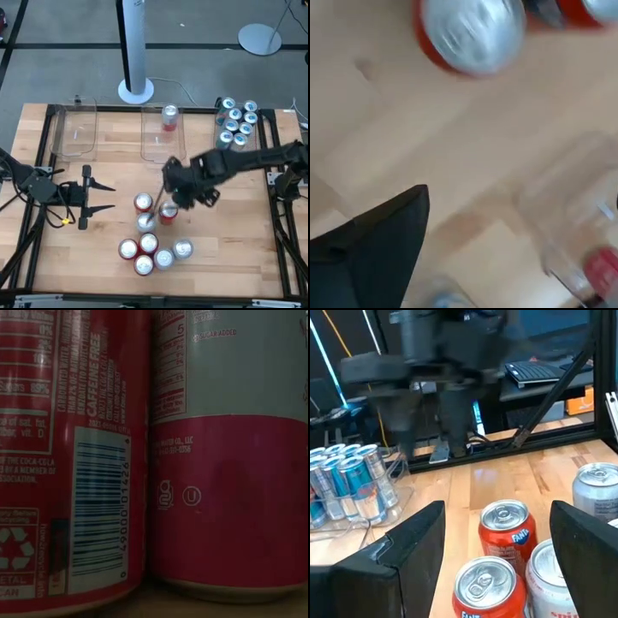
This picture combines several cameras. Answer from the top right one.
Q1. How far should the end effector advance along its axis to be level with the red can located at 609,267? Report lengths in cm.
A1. Estimated 20.6 centimeters.

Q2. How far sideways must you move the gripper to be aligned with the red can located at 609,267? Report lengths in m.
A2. For the red can located at 609,267: 0.147 meters right.

